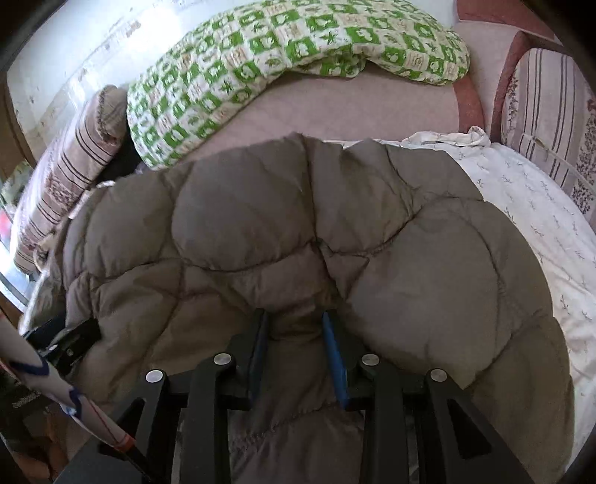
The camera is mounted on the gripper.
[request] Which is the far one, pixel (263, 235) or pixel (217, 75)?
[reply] Of pixel (263, 235) and pixel (217, 75), the more distant from the viewpoint is pixel (217, 75).
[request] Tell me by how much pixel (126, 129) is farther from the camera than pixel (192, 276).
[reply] Along the optical axis, pixel (126, 129) is offset behind pixel (192, 276) by 310 mm.
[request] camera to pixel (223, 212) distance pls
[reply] Pixel (223, 212) is at a depth of 123 mm.
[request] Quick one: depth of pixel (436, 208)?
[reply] The camera sees pixel (436, 208) at a depth of 113 mm.
